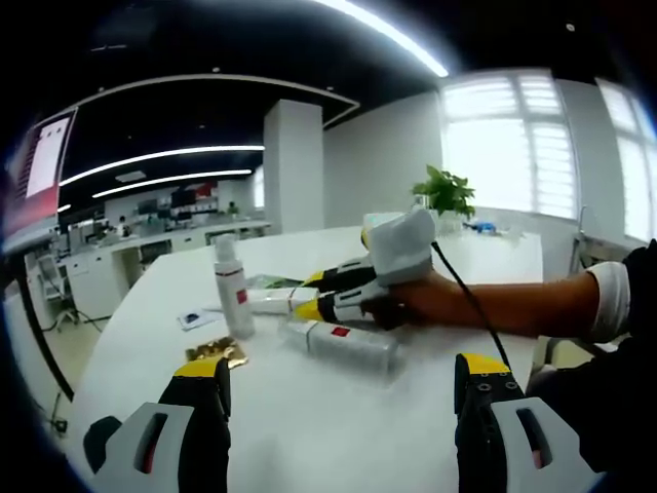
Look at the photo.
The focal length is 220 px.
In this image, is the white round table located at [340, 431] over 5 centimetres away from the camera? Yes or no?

yes

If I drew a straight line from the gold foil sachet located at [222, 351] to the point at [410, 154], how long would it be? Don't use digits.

two hundred ninety-seven centimetres

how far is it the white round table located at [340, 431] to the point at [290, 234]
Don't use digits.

one hundred twelve centimetres

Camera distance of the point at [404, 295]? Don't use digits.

twenty-three centimetres

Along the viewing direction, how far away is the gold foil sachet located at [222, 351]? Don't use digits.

twenty centimetres

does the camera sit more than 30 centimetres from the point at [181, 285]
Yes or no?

yes

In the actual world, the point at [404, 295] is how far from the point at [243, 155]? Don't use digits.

five hundred eighty centimetres

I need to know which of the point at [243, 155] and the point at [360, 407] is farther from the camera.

the point at [243, 155]

